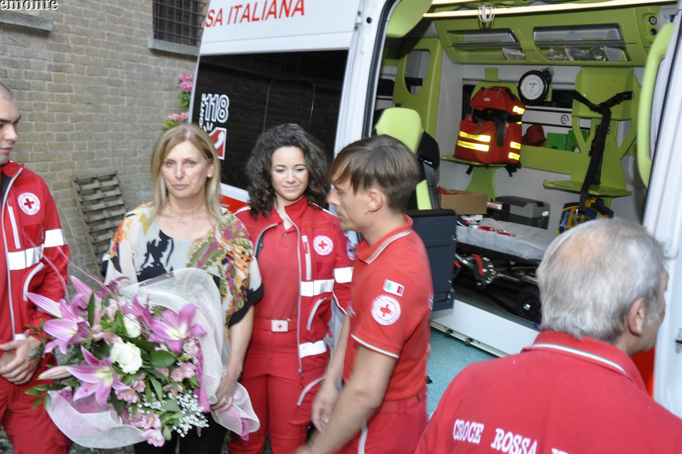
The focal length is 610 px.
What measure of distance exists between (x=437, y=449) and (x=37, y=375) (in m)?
1.84

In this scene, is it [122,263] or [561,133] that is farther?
[561,133]

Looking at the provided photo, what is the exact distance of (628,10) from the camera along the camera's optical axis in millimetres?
5129

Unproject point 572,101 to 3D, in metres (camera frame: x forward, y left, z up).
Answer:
(6.23, -2.30, 1.24)

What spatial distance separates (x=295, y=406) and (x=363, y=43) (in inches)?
75.5

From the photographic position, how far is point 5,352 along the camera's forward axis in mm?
2222

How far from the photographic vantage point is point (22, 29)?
19.3 ft

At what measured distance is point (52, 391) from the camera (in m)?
1.88

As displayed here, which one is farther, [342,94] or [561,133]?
[561,133]

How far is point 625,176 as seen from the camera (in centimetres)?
582

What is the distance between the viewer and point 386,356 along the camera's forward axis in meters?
1.69

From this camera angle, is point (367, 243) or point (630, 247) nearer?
point (630, 247)

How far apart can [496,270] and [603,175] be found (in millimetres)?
1897

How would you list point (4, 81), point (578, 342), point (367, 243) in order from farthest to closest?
point (4, 81), point (367, 243), point (578, 342)

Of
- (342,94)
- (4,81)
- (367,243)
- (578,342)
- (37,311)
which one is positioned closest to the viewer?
(578,342)

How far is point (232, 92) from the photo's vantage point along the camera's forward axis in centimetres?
436

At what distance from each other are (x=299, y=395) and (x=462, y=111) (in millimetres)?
5290

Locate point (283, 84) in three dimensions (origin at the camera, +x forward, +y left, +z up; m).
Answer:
(3.87, 0.37, 0.90)

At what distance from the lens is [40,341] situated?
7.47ft

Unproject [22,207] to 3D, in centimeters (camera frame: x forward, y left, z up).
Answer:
(238, 128, 8)

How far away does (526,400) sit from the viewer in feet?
3.64

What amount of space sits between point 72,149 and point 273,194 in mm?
4847

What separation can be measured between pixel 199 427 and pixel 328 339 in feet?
3.07
